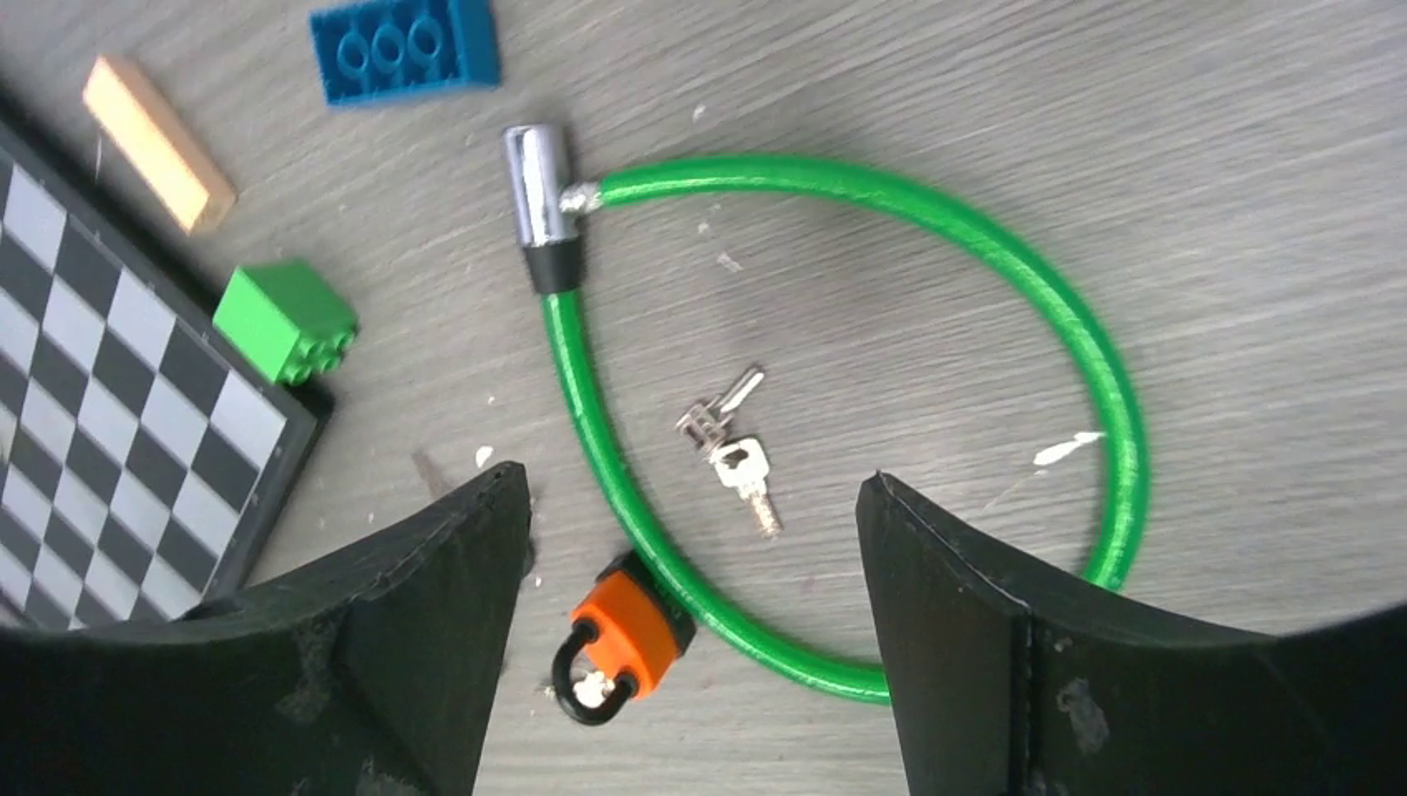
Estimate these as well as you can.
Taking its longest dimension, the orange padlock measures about 6 centimeters.
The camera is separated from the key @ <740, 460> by 27 centimeters.
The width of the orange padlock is 4 centimeters.
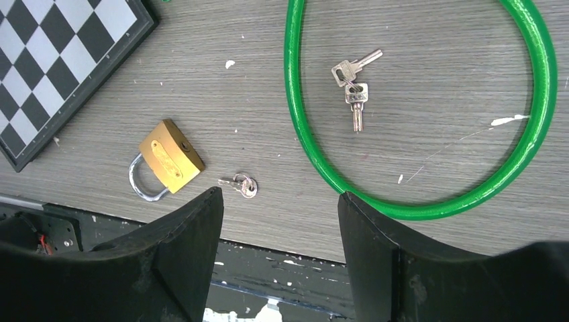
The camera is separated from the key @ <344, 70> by 23 centimeters.
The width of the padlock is 6 centimeters.
